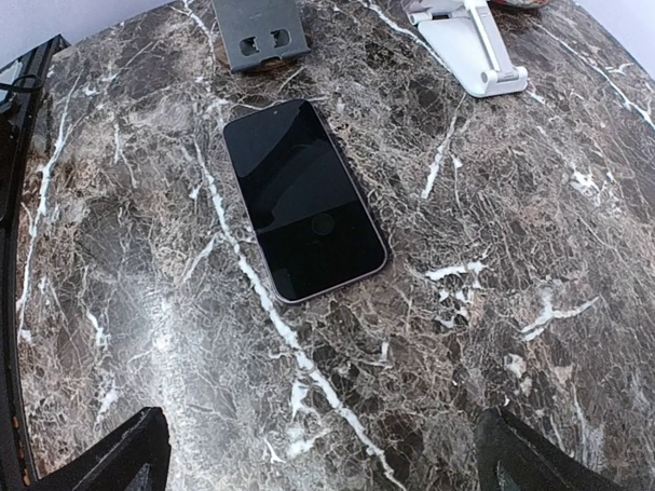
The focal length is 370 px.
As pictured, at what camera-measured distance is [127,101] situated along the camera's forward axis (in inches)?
11.48

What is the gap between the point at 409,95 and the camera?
0.915 ft

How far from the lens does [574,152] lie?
0.255m

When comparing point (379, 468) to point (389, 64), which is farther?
point (389, 64)

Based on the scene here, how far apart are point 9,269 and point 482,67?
17.22 inches

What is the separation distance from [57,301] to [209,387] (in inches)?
5.37

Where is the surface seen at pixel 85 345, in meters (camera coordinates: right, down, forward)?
(-0.162, 0.068, 0.206)

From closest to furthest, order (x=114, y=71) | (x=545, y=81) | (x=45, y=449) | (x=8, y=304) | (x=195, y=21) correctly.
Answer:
(x=45, y=449), (x=8, y=304), (x=545, y=81), (x=114, y=71), (x=195, y=21)

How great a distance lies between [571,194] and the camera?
0.239 meters

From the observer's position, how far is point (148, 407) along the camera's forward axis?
194 millimetres

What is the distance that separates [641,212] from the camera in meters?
0.232

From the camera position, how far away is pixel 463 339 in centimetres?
20.4

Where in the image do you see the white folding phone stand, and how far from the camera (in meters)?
[472,35], 0.283 meters

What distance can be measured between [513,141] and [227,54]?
0.244 meters

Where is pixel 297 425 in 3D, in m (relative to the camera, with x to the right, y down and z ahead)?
(-0.016, 0.100, 0.188)

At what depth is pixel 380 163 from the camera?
253mm

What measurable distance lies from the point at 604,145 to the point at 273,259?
29.9 cm

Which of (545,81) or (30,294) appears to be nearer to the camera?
(30,294)

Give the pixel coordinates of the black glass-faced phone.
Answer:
(305, 199)
